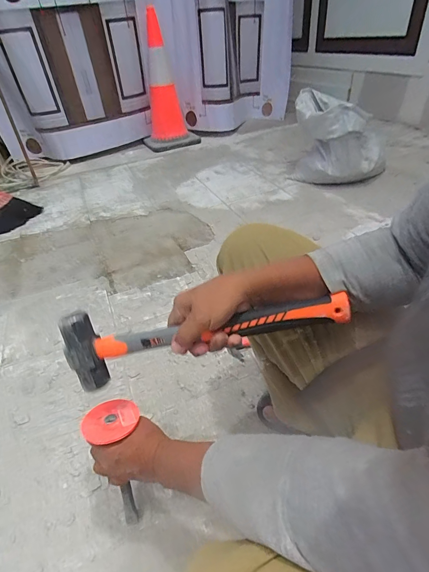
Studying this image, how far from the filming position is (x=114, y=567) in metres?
0.503

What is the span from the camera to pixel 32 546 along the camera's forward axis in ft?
1.772

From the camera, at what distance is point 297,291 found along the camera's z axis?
392 mm

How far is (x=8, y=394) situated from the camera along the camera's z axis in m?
0.778

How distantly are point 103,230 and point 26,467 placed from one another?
995mm

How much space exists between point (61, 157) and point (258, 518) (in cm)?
242.3

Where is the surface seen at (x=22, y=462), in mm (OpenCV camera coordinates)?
(-383, 352, 647)

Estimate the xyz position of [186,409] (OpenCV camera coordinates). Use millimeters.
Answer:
(-62, 269, 710)

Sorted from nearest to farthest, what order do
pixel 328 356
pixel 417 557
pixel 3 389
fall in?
pixel 417 557 → pixel 328 356 → pixel 3 389

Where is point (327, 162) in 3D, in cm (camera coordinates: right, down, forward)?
(51.8, -56.3, 148.8)

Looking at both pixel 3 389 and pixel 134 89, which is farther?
pixel 134 89

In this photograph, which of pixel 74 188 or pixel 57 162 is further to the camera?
pixel 57 162

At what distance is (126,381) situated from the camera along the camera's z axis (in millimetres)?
769

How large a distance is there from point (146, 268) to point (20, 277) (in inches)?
18.31

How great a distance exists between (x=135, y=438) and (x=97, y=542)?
0.244 meters

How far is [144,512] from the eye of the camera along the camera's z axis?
1.816 feet

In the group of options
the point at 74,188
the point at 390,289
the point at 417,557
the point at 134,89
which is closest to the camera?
the point at 417,557

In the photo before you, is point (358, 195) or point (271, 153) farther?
point (271, 153)

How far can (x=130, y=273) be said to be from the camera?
113.7 cm

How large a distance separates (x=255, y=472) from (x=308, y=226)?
45.62 inches

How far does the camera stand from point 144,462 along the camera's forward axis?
421 millimetres

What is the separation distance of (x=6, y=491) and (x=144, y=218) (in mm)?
1122

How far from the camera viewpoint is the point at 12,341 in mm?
904
